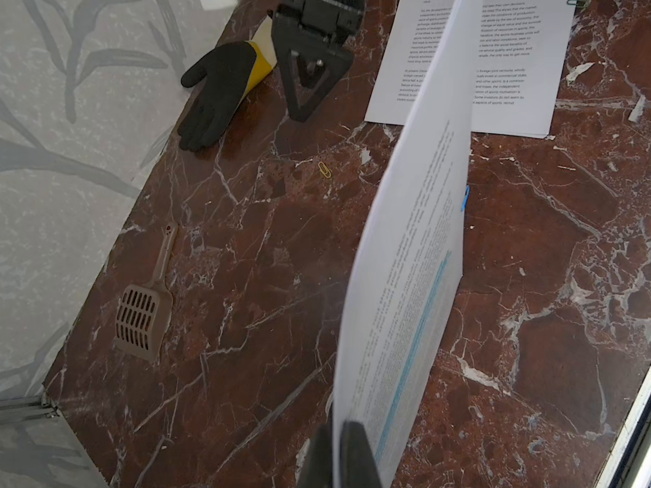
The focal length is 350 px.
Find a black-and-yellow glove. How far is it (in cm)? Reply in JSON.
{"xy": [235, 65], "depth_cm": 54.7}
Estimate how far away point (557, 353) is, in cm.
32.6
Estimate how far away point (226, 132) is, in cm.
56.6
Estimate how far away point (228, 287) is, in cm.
49.5
